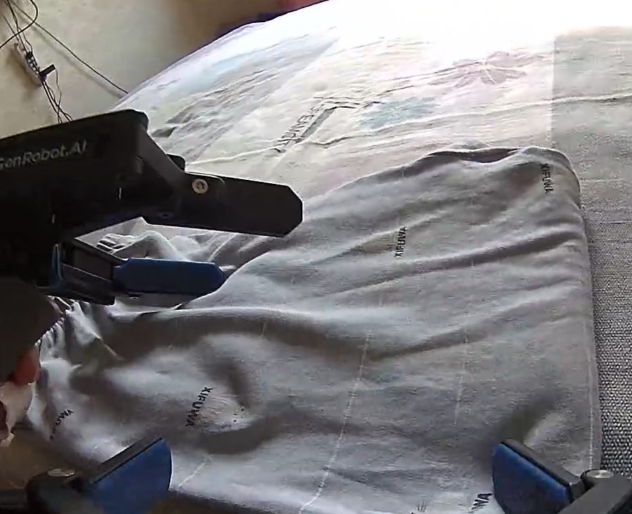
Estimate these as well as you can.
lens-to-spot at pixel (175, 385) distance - 8in.
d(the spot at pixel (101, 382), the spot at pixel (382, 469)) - 6in.
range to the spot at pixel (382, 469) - 6in.
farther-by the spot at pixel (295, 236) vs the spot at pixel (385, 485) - 5in.
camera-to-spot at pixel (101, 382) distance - 9in.
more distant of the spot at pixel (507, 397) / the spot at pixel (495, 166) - The spot at pixel (495, 166).
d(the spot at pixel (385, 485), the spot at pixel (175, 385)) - 4in.
